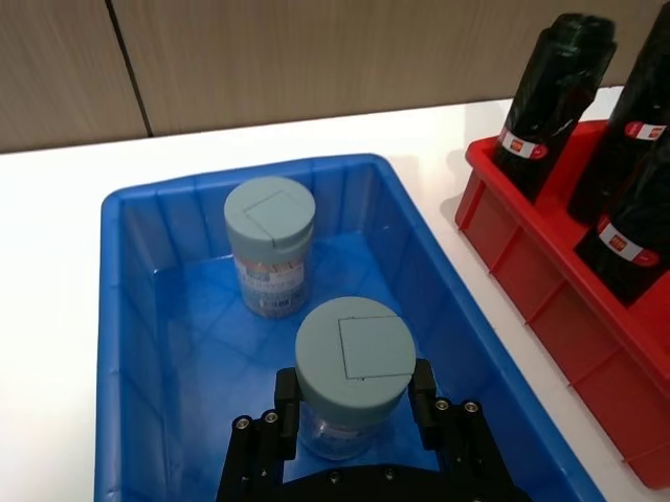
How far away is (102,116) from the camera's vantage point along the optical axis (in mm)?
360

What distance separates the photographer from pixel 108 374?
0.163 meters

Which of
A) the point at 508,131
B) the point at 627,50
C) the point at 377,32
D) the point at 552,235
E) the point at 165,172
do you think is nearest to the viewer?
the point at 552,235

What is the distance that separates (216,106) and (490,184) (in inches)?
10.24

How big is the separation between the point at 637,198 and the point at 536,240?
61 mm

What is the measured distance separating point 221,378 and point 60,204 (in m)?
0.204

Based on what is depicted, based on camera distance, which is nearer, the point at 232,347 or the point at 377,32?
the point at 232,347

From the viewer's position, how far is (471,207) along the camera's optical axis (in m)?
0.316

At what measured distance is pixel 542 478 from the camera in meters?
0.164

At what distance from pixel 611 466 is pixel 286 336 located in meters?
0.198

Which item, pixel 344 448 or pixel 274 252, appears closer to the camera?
pixel 344 448

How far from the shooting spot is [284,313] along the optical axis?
0.851 feet

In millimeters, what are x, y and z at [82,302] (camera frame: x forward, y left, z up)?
(265, 165, -37)

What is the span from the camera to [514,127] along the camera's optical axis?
258 mm

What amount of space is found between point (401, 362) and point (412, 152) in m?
0.287

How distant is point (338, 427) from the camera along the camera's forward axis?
0.552 feet

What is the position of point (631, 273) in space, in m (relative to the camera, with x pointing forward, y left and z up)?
(0.212, -0.153, -0.014)

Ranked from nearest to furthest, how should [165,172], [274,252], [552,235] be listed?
[274,252], [552,235], [165,172]

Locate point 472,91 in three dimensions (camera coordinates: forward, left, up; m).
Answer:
(0.476, -0.157, 0.179)

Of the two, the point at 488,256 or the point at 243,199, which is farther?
the point at 488,256

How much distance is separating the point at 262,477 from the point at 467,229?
0.252 m

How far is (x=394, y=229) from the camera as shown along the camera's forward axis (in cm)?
26.3

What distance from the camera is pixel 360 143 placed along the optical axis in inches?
16.21
